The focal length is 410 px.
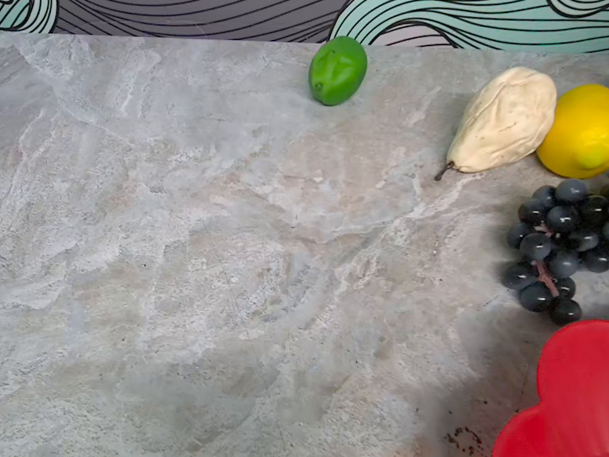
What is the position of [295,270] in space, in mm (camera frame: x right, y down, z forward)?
(-8, 32, 315)

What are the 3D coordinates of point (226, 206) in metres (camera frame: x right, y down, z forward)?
(-0.067, -0.016, 0.350)

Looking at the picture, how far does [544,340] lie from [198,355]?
237 millimetres

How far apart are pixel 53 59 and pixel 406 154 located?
0.39m

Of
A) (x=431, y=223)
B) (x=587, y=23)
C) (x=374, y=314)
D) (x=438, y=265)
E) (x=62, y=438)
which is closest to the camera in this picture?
(x=62, y=438)

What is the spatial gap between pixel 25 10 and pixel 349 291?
0.51 m

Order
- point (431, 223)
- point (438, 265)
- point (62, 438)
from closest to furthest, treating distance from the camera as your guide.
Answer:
point (62, 438), point (438, 265), point (431, 223)

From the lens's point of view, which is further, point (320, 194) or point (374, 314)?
point (320, 194)

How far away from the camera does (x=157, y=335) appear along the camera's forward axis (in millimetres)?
270

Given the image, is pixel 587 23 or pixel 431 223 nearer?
pixel 431 223

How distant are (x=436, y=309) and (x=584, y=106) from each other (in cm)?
22.3

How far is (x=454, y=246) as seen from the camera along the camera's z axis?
345 millimetres

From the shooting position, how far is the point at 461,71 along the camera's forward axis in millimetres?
504

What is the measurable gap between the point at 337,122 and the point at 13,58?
367mm

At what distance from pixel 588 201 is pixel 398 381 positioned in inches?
7.26

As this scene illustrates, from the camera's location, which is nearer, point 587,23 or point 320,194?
point 320,194

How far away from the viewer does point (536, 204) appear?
0.34 meters

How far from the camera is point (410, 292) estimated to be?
312 mm

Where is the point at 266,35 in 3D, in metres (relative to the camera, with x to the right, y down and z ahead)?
(-0.049, -0.216, 0.537)

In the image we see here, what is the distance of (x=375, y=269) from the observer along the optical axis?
322 millimetres

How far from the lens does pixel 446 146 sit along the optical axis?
42.2 centimetres

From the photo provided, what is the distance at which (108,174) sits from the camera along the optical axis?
362mm

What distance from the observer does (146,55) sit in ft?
1.57
